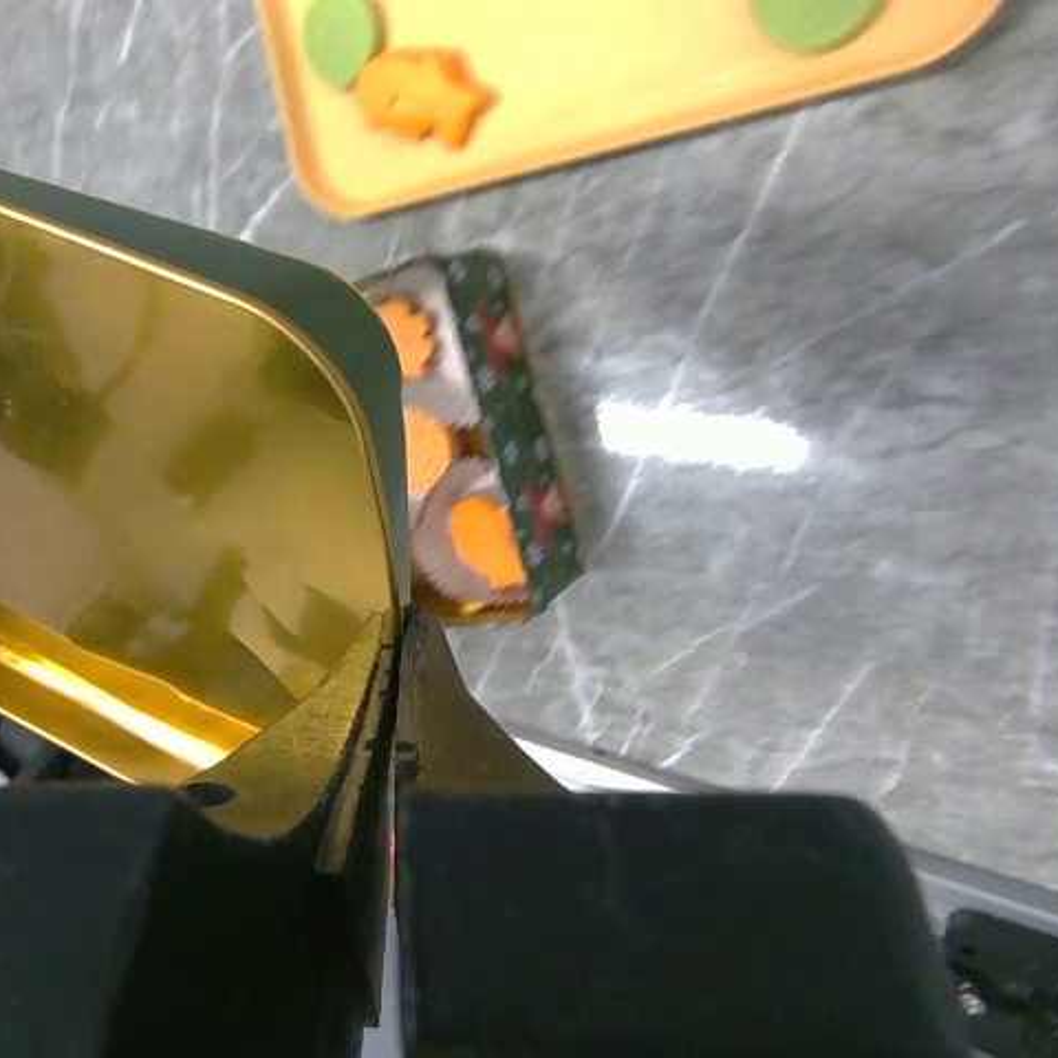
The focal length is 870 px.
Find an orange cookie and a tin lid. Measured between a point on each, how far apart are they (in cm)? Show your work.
Orange cookie: at (408, 320), depth ≈ 42.4 cm
Tin lid: at (87, 435), depth ≈ 17.6 cm
Difference across the image ≈ 10.0 cm
Depth difference = 42.4 − 17.6 = 24.8 cm
Straight-line distance = √(difference across the image² + depth difference²) = √(10.0² + 24.8²) = 26.7 cm
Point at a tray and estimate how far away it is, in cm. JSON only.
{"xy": [596, 76], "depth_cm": 35.0}
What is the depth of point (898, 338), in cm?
32.3
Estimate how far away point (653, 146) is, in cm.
34.9
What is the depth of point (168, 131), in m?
0.493
